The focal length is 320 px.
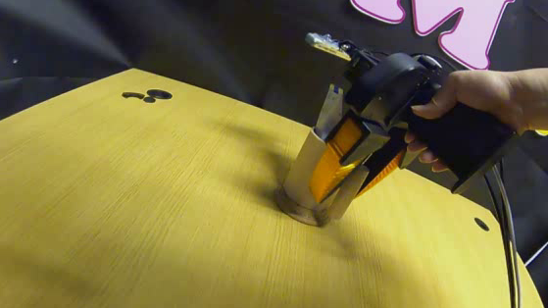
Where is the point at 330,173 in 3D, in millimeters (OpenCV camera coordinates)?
(64, 23, 344)

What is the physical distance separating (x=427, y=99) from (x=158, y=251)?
30.7cm

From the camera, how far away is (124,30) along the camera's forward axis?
1.928 feet

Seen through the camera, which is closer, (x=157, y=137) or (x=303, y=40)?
(x=157, y=137)

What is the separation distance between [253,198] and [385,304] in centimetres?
22.8

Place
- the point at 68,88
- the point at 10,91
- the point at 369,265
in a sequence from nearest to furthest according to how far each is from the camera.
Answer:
1. the point at 369,265
2. the point at 10,91
3. the point at 68,88

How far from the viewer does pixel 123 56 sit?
632 millimetres

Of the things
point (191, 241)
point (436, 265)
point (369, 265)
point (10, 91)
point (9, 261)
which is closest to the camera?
point (9, 261)

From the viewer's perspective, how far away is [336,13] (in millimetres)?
573

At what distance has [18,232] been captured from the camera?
0.21 m

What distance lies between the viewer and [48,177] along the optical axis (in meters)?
0.29

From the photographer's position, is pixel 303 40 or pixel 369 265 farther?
pixel 303 40

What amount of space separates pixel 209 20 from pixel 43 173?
0.48 m

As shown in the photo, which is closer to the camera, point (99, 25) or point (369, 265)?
point (369, 265)

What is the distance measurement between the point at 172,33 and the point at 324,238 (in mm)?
552

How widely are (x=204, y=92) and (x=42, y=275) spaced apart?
597 millimetres

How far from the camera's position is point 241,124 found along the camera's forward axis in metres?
0.62

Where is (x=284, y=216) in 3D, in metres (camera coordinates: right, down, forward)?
(0.016, 0.090, 0.397)

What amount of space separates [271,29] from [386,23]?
0.24 meters

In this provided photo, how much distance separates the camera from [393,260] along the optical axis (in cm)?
39.3

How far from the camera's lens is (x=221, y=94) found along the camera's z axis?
2.346 ft

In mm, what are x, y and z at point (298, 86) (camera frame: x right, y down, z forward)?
(59, -169, 685)

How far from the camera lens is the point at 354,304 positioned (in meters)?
0.30
